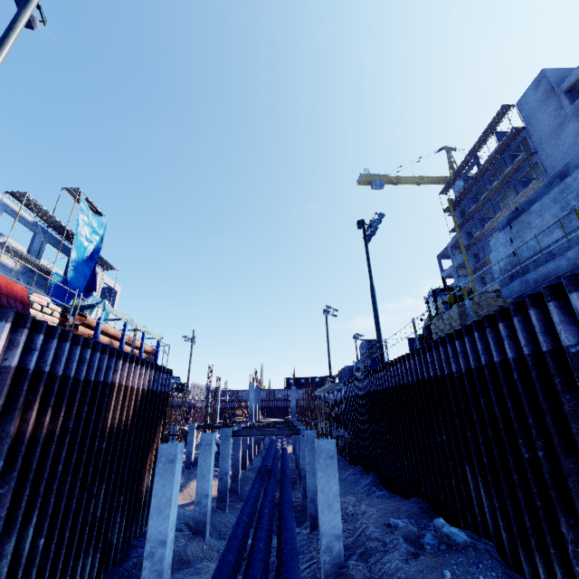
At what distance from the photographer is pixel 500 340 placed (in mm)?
7488

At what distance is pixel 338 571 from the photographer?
8.00m

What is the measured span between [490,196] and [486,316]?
4121 cm

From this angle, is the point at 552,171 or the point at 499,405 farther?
the point at 552,171

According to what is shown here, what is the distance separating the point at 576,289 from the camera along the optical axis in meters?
5.45

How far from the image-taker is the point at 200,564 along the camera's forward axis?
1059cm

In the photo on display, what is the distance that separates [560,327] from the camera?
18.8 ft

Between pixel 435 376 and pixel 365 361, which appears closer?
pixel 435 376

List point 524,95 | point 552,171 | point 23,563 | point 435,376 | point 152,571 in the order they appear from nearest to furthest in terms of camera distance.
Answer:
point 23,563 < point 152,571 < point 435,376 < point 552,171 < point 524,95

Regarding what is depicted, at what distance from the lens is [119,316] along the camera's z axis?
12328mm

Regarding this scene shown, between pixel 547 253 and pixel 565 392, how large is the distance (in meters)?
3.12

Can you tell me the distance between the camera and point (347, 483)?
18547 mm

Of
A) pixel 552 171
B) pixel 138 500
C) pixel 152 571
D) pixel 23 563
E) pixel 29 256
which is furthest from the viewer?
pixel 552 171

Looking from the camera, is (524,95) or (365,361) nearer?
(365,361)

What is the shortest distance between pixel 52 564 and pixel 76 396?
4338mm

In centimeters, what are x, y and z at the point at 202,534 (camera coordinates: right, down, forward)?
(-371, 1040, 1230)

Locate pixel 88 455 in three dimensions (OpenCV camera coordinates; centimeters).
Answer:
(-651, 537, 936)

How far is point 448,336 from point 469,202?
44.9 metres

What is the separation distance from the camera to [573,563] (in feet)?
18.2

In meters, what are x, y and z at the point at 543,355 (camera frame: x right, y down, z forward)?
(5.51, 1.42, 6.29)

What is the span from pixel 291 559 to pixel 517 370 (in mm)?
7678

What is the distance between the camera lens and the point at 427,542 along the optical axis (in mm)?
7953

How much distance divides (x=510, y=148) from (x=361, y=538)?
150 feet
